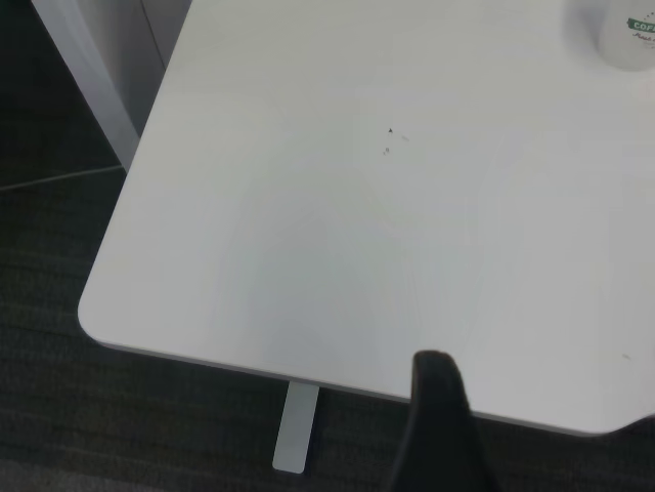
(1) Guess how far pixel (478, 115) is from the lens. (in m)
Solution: about 0.570 m
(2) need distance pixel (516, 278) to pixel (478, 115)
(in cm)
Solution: about 16.0 cm
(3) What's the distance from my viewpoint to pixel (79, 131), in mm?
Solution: about 1759 mm
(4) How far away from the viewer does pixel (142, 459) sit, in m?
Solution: about 1.370 m
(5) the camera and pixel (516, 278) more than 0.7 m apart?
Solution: no
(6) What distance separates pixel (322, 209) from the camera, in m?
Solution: about 0.533 m
